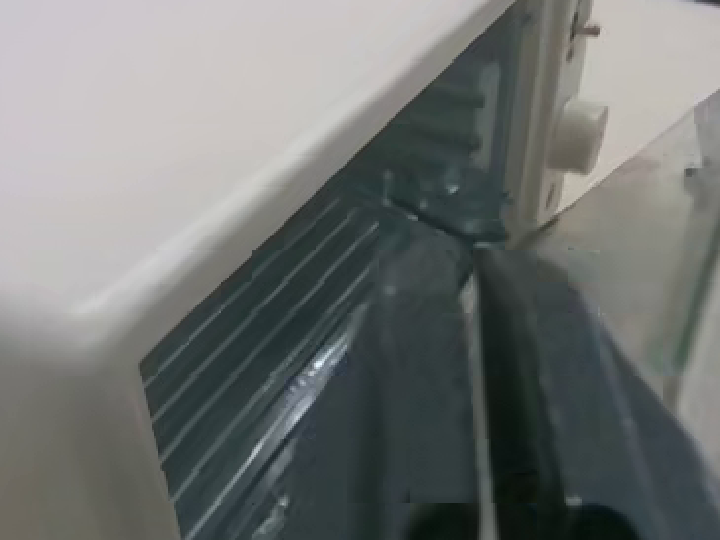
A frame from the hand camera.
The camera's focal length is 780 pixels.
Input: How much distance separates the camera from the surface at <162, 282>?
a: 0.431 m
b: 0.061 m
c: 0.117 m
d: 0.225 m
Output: c
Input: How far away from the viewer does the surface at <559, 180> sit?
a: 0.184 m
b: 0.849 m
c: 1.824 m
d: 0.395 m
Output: d
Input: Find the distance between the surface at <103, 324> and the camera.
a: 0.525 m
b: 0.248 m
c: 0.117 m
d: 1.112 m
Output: c
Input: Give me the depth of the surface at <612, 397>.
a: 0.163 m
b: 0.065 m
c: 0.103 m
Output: b
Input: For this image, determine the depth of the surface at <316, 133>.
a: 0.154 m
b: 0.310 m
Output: a
